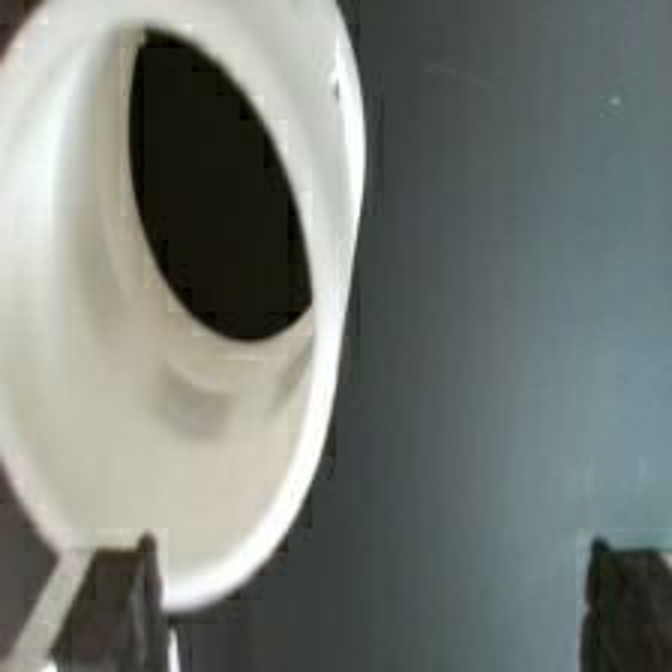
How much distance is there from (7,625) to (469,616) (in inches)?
8.00

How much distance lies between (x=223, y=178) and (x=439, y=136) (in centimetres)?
8.0

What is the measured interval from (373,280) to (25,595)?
16.5 centimetres

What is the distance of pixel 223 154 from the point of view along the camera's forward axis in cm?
17.1

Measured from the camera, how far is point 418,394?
0.194 meters

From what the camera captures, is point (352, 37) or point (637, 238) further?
point (637, 238)

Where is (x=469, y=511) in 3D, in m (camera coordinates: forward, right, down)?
(0.207, 0.056, 0.044)

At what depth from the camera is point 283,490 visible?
0.294 ft

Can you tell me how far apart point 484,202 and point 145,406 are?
12.5cm

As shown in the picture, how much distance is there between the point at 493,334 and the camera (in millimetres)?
191

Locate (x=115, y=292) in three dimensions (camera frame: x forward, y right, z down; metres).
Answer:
(0.140, -0.066, -0.006)

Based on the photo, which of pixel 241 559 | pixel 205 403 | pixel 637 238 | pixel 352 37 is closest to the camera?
pixel 241 559

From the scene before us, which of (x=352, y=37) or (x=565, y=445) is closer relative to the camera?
(x=352, y=37)

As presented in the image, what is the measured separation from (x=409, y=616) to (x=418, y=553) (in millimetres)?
19

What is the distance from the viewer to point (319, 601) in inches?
8.34

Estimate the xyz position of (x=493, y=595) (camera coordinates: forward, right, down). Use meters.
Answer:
(0.216, 0.069, 0.068)

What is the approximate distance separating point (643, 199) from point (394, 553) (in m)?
0.128

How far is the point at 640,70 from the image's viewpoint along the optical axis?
0.568 feet

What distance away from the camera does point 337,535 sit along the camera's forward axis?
0.206 metres

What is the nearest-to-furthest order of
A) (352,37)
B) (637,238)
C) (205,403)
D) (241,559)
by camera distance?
(241,559) → (205,403) → (352,37) → (637,238)

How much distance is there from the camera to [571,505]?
0.685ft

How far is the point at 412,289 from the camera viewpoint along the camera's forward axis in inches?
7.30

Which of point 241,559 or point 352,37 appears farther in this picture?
point 352,37
